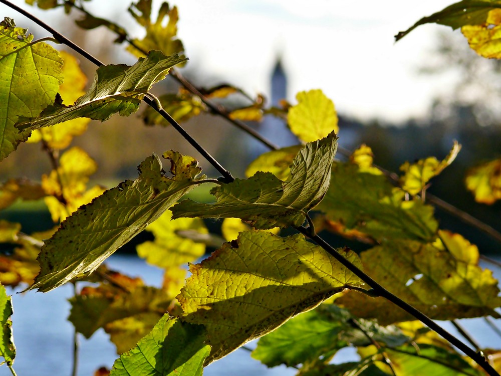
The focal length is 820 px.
[INFO] greater camera distance (the thin twig located at (466, 335), the autumn leaf located at (260, 287)): The thin twig
